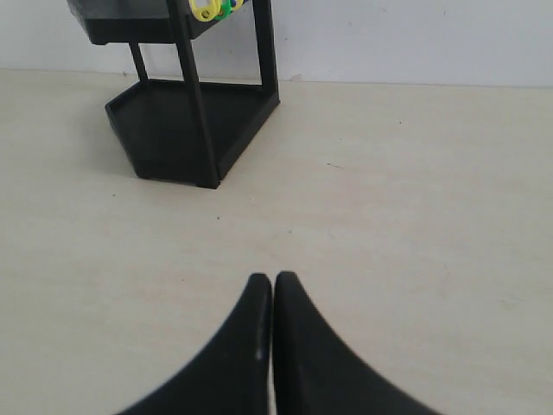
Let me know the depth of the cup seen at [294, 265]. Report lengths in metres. The camera can't see the cup from here.
which one closer to camera, the point at [108, 222] or the rack seen at [186, 130]? The point at [108, 222], by the look of it.
